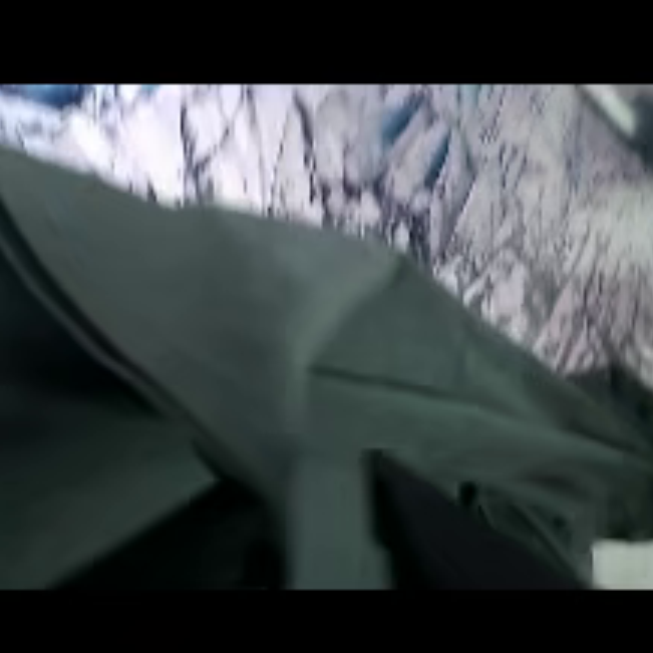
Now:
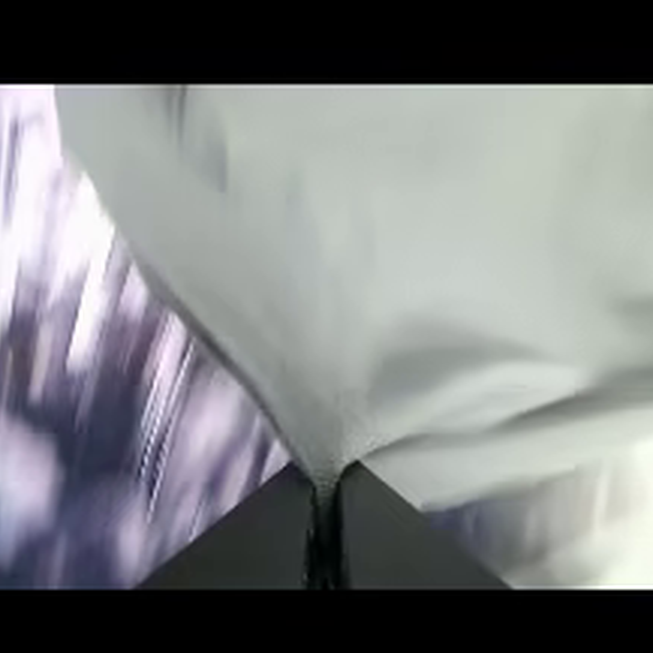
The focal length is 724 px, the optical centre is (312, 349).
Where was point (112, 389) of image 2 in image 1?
out of view
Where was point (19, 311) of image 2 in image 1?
out of view
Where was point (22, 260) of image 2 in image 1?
out of view
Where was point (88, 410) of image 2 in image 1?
out of view
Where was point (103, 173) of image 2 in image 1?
out of view
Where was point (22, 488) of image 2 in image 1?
out of view
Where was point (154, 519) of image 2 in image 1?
out of view
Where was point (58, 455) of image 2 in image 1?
out of view
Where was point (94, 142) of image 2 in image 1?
out of view
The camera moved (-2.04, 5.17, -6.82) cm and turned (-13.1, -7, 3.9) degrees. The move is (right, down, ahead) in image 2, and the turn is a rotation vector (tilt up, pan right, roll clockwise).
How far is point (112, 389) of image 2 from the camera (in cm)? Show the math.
Match in image 1: out of view, so can't triangulate
Estimated depth ≈ 34.8 cm
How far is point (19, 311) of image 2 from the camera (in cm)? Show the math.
Match in image 1: out of view, so can't triangulate
Estimated depth ≈ 31.0 cm
